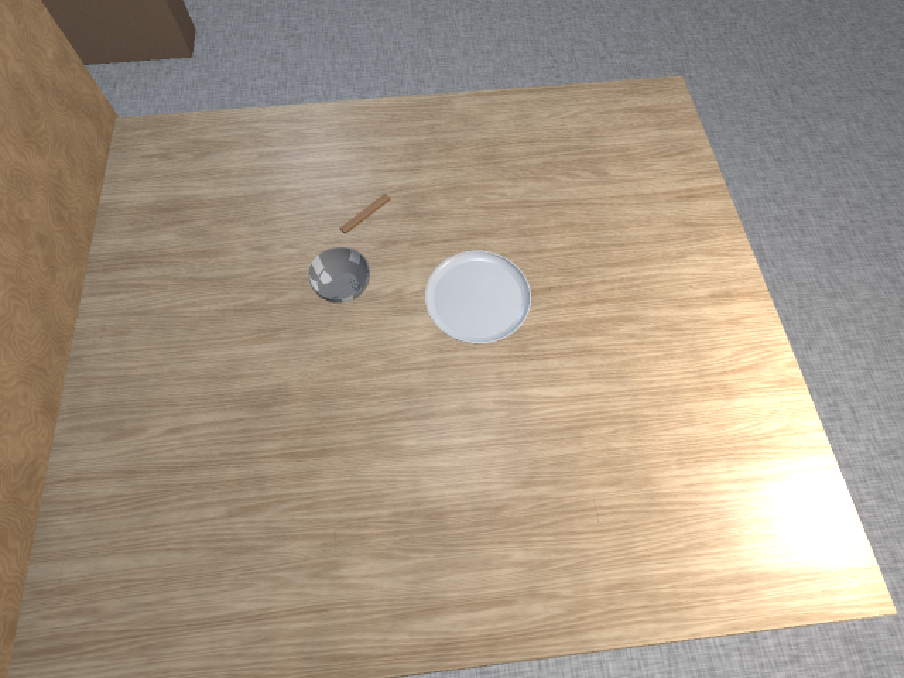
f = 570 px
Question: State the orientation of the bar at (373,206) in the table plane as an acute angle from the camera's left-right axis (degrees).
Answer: 45°

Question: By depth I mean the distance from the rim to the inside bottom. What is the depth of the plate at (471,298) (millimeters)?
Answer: 9mm

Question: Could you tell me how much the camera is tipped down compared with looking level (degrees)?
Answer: 65°

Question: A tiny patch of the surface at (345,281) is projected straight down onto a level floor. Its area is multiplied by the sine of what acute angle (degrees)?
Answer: 90°

